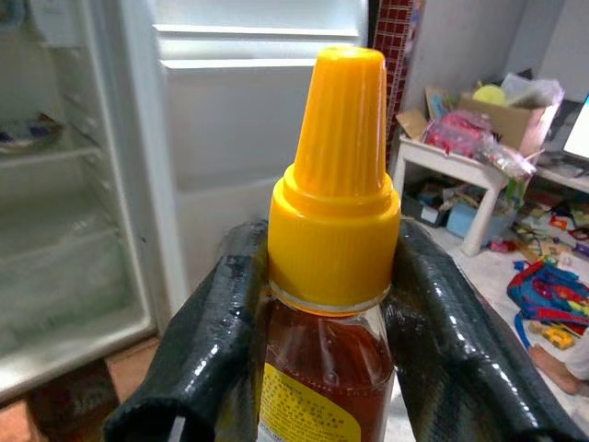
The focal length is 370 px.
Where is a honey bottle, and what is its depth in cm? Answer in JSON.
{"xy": [332, 275], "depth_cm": 7.3}
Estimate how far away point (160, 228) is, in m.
0.618
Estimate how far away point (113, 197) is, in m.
0.680
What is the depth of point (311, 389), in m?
0.085
